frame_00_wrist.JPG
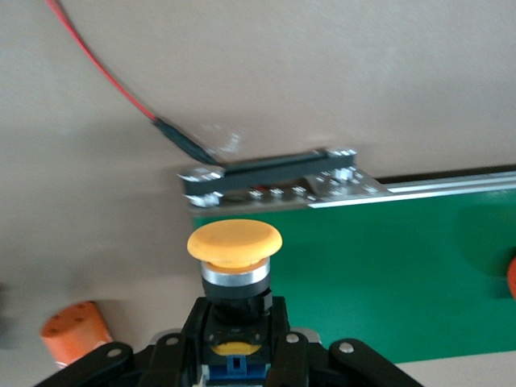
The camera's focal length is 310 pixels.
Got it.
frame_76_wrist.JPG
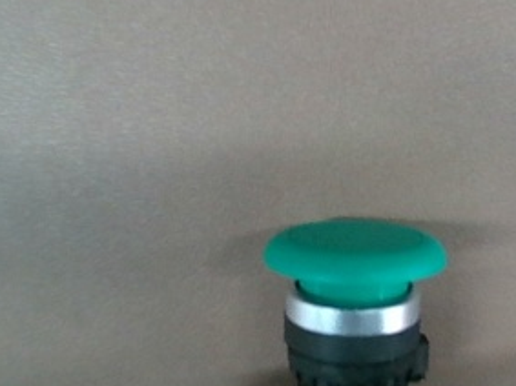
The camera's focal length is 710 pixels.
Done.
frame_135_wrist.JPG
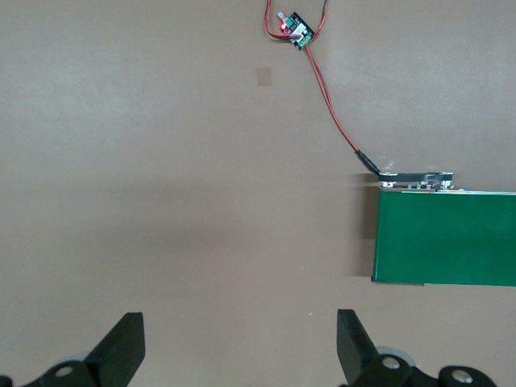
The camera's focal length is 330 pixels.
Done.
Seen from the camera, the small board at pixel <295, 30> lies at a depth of 0.519 metres.
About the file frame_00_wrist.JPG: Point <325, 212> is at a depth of 0.207 metres.
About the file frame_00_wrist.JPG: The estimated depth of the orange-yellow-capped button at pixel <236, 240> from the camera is 0.129 metres.
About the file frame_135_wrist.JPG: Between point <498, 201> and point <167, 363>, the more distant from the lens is point <167, 363>.
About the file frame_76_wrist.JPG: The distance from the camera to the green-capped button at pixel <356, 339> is 0.145 metres.
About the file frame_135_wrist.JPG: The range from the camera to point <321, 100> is 0.544 metres.
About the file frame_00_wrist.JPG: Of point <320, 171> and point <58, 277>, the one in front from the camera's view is point <320, 171>.
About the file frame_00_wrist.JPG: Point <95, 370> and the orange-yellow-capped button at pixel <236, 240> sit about 0.064 metres from each other.
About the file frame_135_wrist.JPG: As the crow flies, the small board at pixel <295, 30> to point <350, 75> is 0.113 metres.
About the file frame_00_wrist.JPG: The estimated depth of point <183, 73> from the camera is 0.235 metres.
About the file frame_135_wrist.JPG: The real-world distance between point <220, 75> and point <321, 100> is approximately 0.174 metres.
